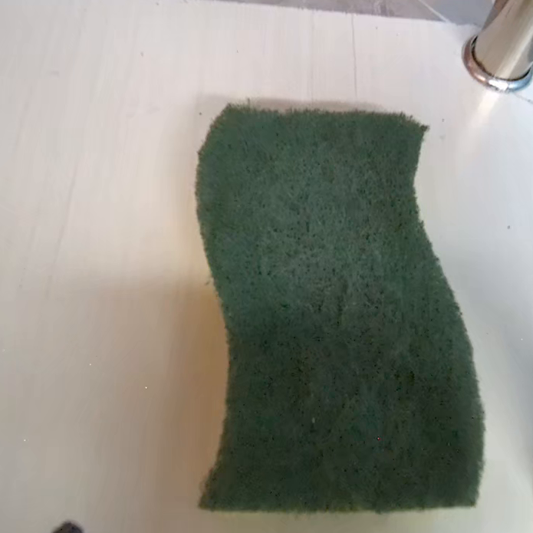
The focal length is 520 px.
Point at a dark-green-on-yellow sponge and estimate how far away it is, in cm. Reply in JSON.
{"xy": [352, 427], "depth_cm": 12.7}
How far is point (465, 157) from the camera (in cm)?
19.6
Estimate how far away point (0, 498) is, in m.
0.131
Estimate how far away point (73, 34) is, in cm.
19.5
